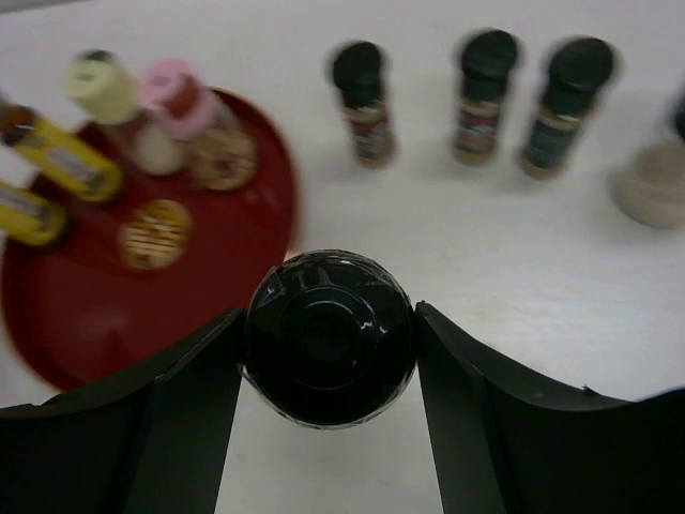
1. Does the camera see pixel 596,90 from a shorter distance than pixel 113,252?
yes
2. Can you estimate how far the shiny round black cap at pixel 330,341 is from pixel 8,339?
14.6 in
